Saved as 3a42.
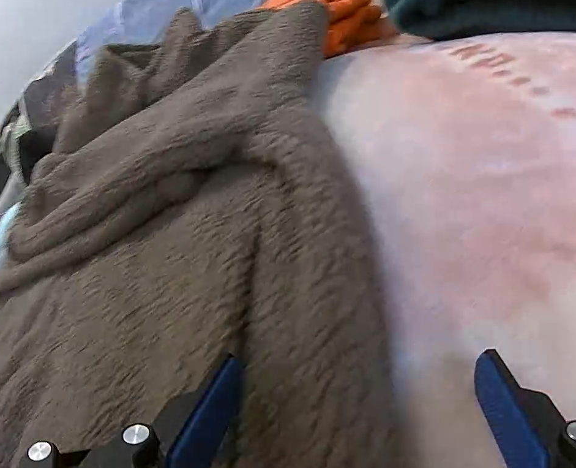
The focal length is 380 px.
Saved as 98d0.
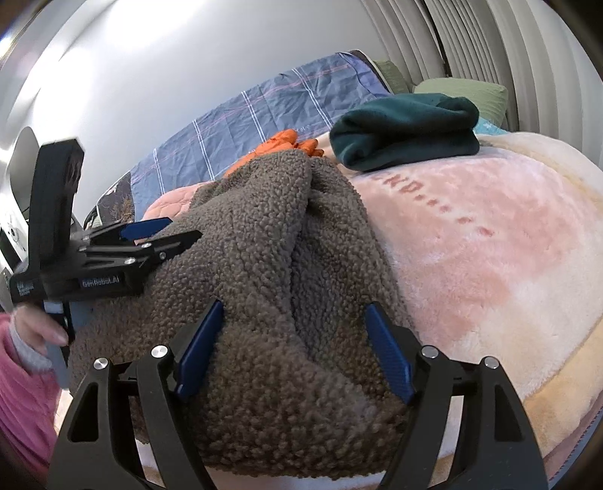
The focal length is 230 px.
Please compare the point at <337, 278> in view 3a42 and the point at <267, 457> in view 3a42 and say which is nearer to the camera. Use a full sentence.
Weighing the point at <337, 278> in view 3a42 against the point at <267, 457> in view 3a42 for camera distance, the nearer is the point at <267, 457> in view 3a42.
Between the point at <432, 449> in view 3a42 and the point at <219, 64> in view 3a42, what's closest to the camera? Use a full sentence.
Between the point at <432, 449> in view 3a42 and the point at <219, 64> in view 3a42, the lens is nearest to the point at <432, 449> in view 3a42.
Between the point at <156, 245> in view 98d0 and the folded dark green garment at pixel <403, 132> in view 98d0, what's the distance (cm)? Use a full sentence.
The segment joining the point at <156, 245> in view 98d0 and the folded dark green garment at pixel <403, 132> in view 98d0 has a length of 32.5 centimeters.
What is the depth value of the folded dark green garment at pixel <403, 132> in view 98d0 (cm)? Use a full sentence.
Looking through the camera, the folded dark green garment at pixel <403, 132> in view 98d0 is about 28.2 centimeters away.
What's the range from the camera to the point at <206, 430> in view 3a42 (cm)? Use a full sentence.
The point at <206, 430> in view 3a42 is at a depth of 8.3 centimeters.
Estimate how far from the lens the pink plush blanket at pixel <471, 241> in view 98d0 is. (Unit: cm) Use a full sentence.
From where the picture was taken, the pink plush blanket at pixel <471, 241> in view 98d0 is about 14.5 centimeters away.
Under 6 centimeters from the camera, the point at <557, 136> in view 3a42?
No.
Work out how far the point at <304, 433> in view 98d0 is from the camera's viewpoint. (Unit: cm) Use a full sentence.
The distance from the camera to the point at <304, 433> in view 98d0 is 5.7 centimeters.
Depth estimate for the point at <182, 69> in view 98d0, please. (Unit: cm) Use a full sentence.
The estimated depth of the point at <182, 69> in view 98d0 from the camera is 95.4 centimeters.
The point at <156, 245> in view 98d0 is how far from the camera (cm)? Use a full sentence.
Seen from the camera, the point at <156, 245> in view 98d0 lies at a depth of 12.7 centimeters.
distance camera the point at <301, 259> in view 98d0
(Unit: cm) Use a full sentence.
Along the camera's viewing axis, the point at <301, 259> in view 98d0 is 13.3 centimeters out.
